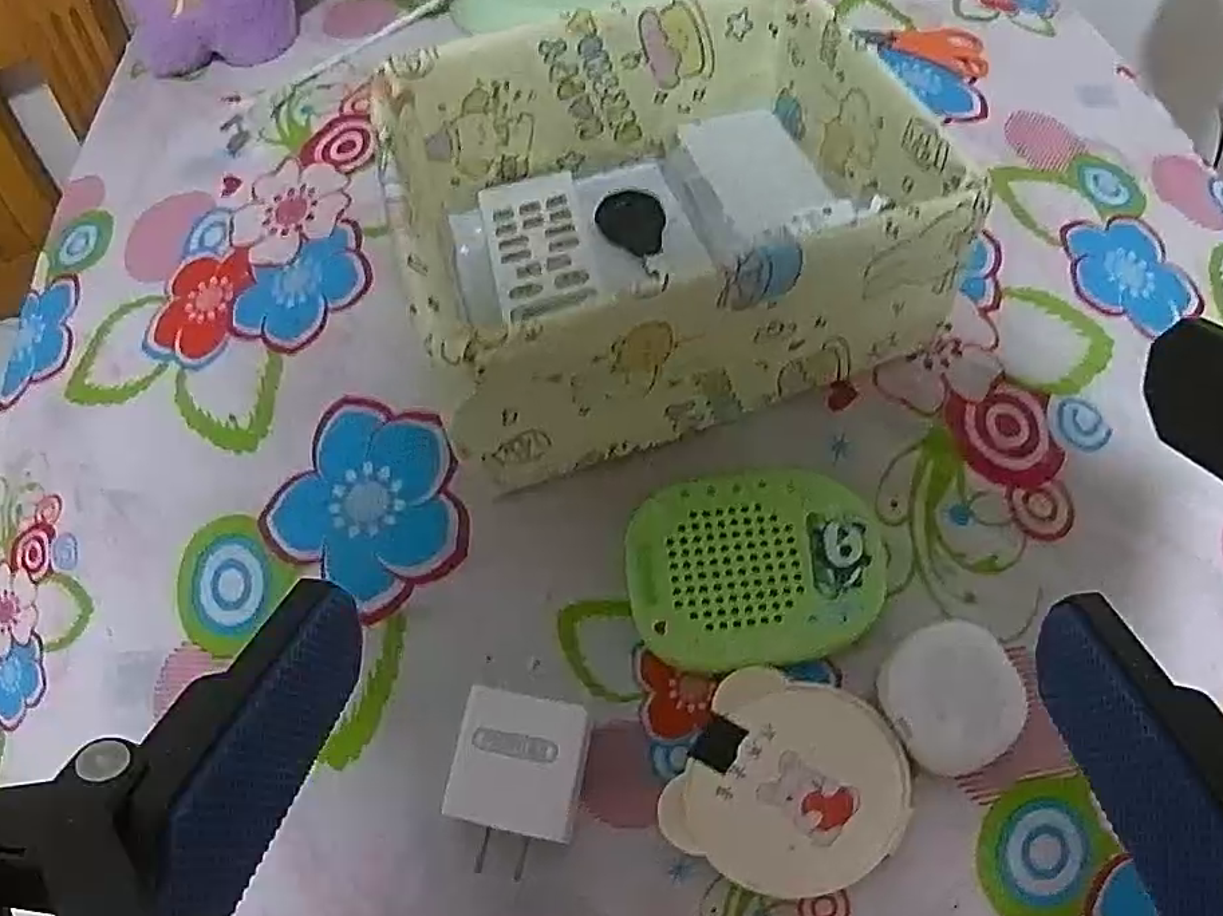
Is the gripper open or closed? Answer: Open
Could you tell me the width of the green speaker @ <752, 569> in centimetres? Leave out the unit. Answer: 9.5
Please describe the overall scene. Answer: A table is covered with a white cloth bearing colourful flowers, and a pale yellow patterned box on it holds several white items. In front of the box are a green object with a grid of dark holes, a white plug with two prongs, a cream bear-shaped case and a small round white object. Dark gripper fingers with blue pads extend into the view from both sides.
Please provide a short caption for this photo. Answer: Gripper above small items on a floral tablecloth
